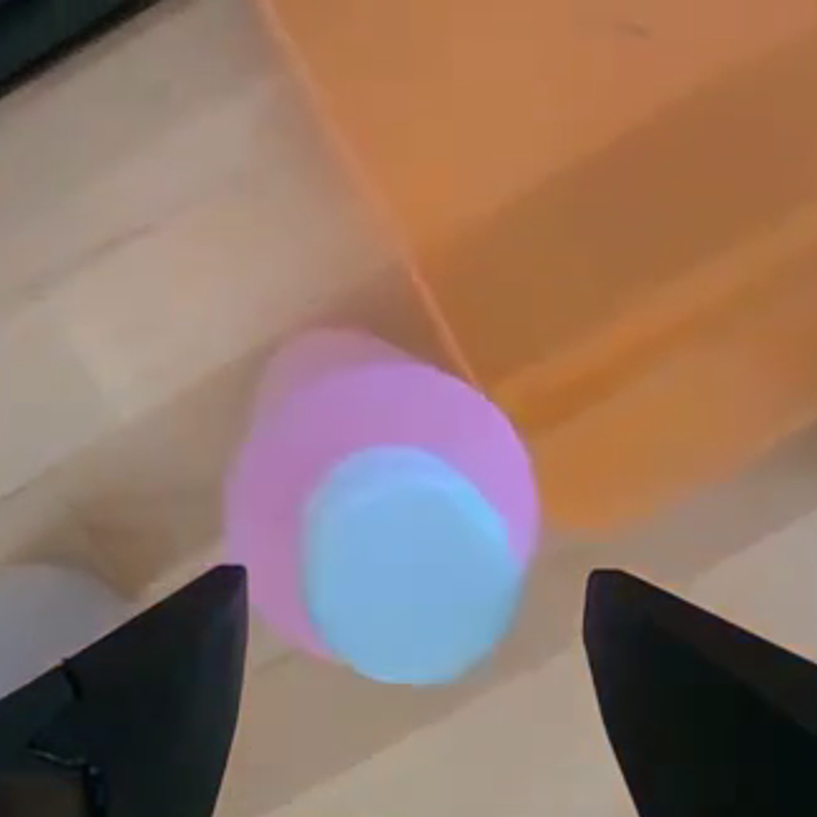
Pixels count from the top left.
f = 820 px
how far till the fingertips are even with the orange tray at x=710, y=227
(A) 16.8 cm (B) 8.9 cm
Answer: A
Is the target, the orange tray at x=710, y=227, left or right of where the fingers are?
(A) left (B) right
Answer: B
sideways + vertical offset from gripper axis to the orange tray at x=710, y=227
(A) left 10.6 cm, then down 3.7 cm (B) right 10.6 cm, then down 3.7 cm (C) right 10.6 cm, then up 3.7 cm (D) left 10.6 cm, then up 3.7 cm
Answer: C
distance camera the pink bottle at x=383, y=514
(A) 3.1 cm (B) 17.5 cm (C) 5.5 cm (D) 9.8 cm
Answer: D
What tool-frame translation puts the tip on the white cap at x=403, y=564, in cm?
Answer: left 0.2 cm, then up 1.0 cm, then back 0.8 cm
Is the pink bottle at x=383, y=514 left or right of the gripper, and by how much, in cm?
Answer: left 0.5 cm
